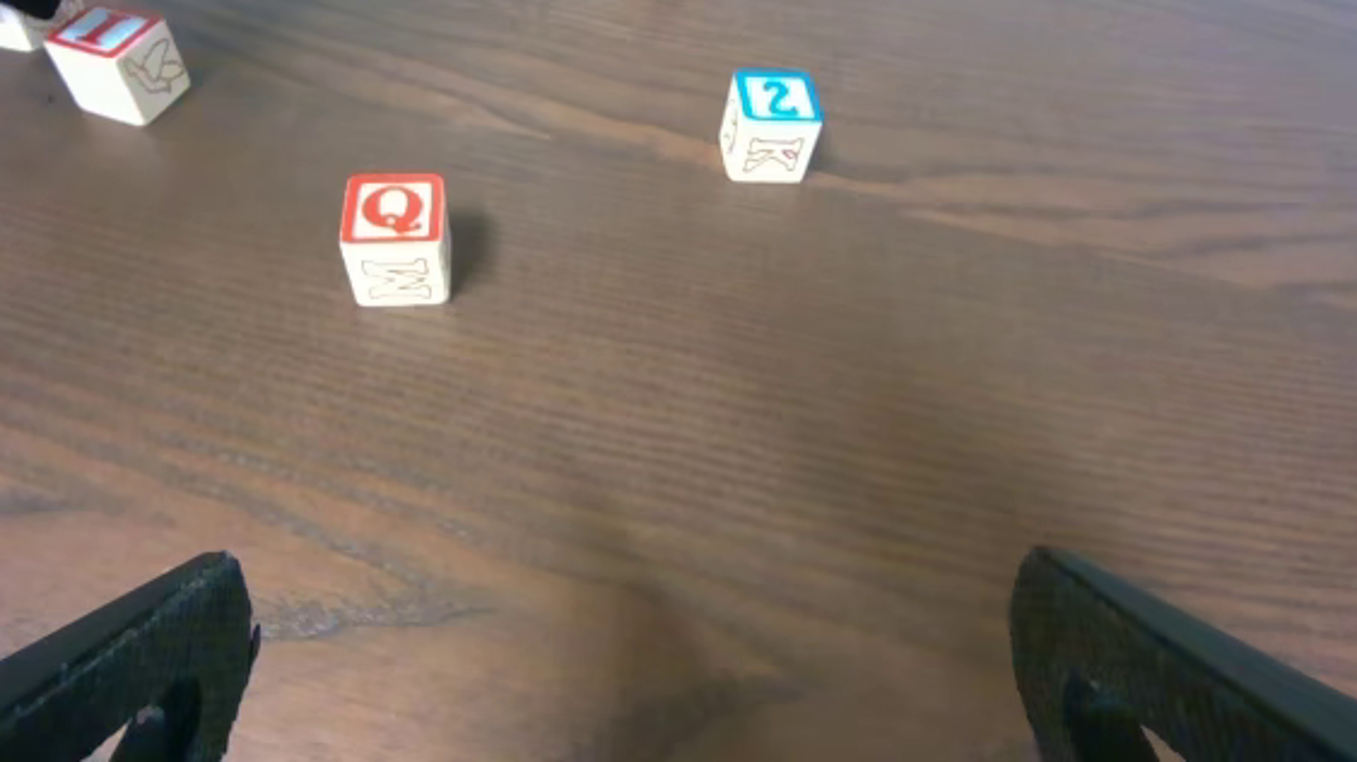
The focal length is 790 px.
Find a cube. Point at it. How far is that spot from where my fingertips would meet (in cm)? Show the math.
Where the fingertips would meet: at (617, 611), depth: about 9.5 cm
Cube: at (114, 54), depth: about 27.6 cm
Ahead = object depth - fingertip depth = 27.6 - 9.5 = 18.1 cm
Right of the fingertips: about -18.0 cm
Down from the fingertips: about -13.1 cm
Straight-line distance = sqrt(ahead^2 + right^2 + down^2) = sqrt(18.1^2 + (-18.0)^2 + (-13.1)^2) = 28.7 cm
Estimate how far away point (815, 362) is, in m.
0.26
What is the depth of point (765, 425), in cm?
24.1
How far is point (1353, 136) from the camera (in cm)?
35.8
